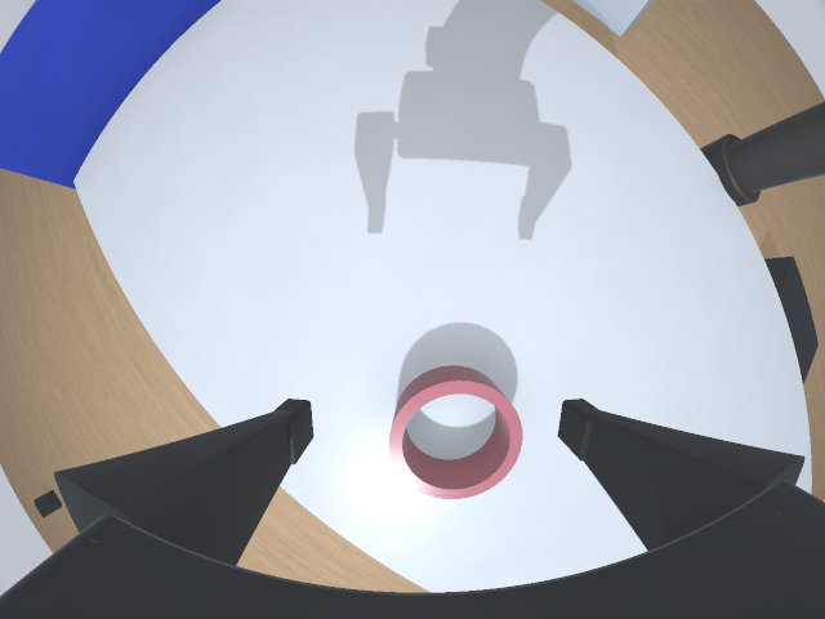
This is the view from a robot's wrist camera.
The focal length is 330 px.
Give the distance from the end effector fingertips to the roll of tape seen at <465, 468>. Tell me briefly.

150 millimetres from the fingertips.

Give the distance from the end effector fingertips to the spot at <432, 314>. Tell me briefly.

142 millimetres from the fingertips.

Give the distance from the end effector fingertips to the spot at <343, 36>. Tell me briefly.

358 millimetres from the fingertips.

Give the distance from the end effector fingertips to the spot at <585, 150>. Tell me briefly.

273 millimetres from the fingertips.

